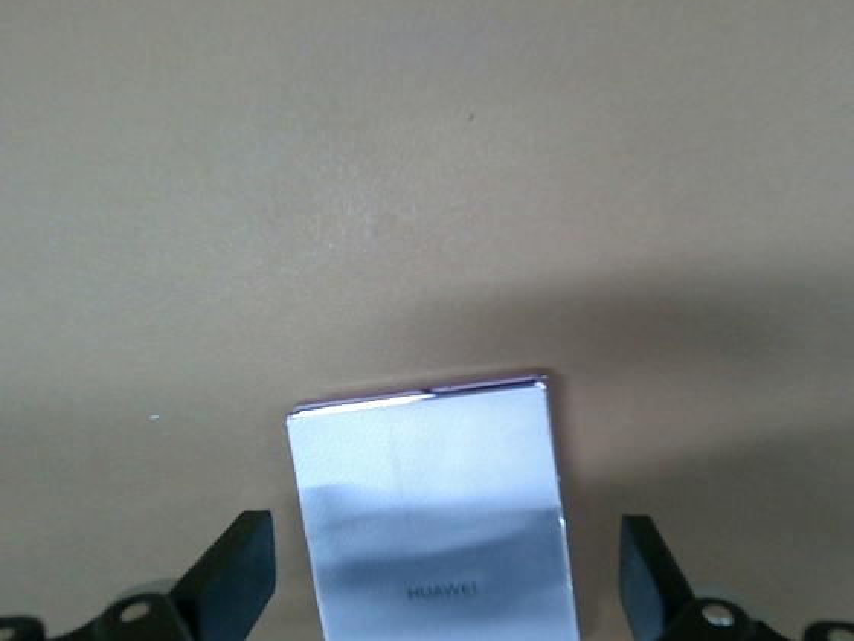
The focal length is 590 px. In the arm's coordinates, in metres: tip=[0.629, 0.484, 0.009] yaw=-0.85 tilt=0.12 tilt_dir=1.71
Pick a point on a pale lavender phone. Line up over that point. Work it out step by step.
Pale lavender phone: pixel (435, 527)
Spot straight below the gripper: (453, 530)
Error right in the image ~ -0.004 m
Error up in the image ~ 0.003 m
Image right, in the arm's axes = (cos(yaw), sin(yaw)) = (cos(-0.85), sin(-0.85)) = (0.660, -0.751)
Image up, in the arm's axes = (-sin(yaw), cos(yaw)) = (0.751, 0.660)
Move = error right * image right + error up * image up = -0.004 * (0.660, -0.751) + 0.003 * (0.751, 0.660) = (0.000, 0.005) m
Target = tip + move = (0.629, 0.484) + (0.000, 0.005) = (0.629, 0.489) m
Distance to move = sqrt(0.000**2 + 0.005**2) = 0.005 m
Lined up before the move (within 0.02 m)? 0.005 < 0.02, so yes
